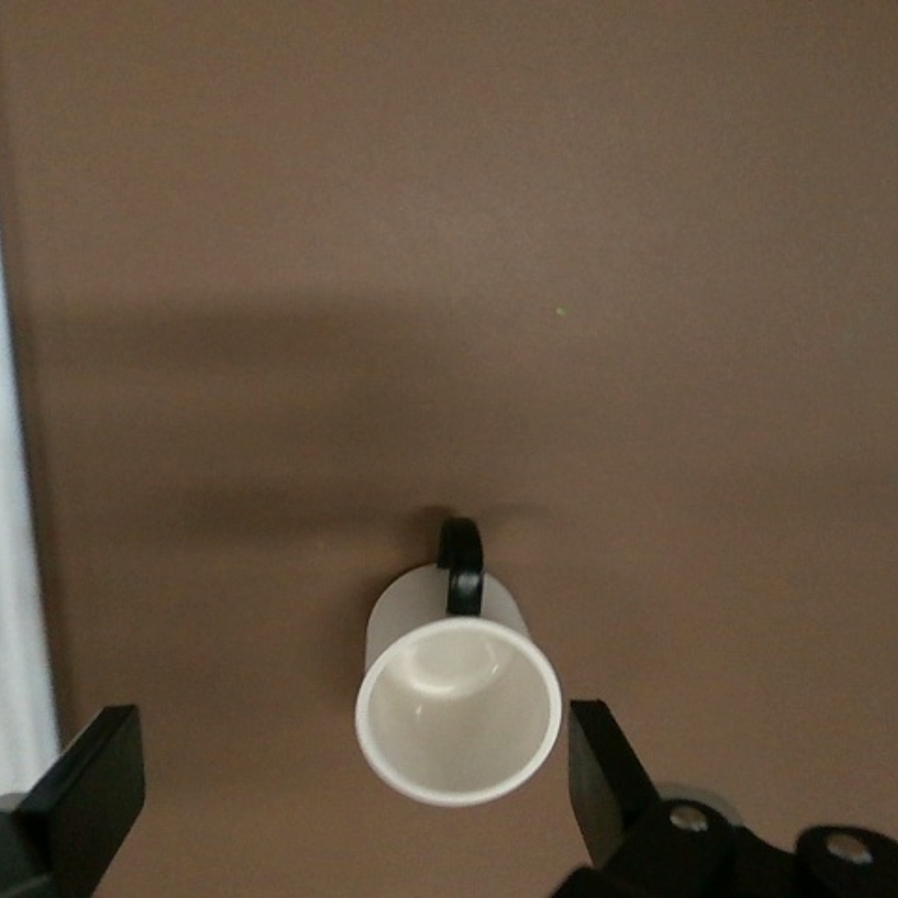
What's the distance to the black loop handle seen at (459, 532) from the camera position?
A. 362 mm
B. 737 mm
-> A
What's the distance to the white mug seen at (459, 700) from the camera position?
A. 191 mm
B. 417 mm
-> B
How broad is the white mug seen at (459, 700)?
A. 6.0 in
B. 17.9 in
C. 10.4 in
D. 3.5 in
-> D
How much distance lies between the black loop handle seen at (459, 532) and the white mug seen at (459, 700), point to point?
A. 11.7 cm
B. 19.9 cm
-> A
